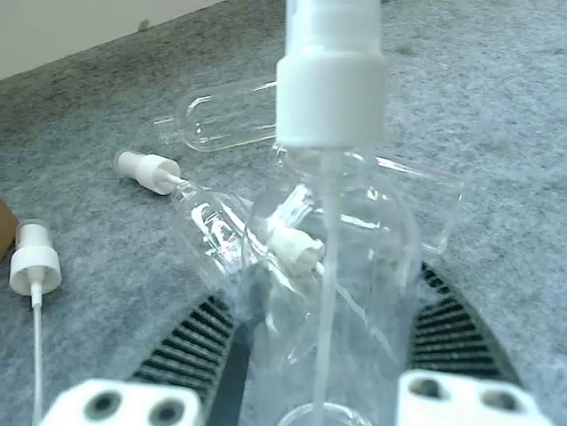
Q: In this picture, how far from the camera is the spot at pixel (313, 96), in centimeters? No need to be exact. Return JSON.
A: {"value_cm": 9}
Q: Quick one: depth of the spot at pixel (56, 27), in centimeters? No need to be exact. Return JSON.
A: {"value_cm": 37}
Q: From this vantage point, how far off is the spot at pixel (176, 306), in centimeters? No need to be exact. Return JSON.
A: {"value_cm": 21}
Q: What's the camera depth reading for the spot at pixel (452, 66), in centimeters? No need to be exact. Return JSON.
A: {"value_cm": 34}
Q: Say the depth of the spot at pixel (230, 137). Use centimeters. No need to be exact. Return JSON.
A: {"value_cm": 29}
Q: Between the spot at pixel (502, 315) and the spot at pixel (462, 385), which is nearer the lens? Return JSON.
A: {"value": "spot at pixel (462, 385)"}
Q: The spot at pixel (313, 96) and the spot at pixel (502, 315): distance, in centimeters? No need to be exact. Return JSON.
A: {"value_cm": 16}
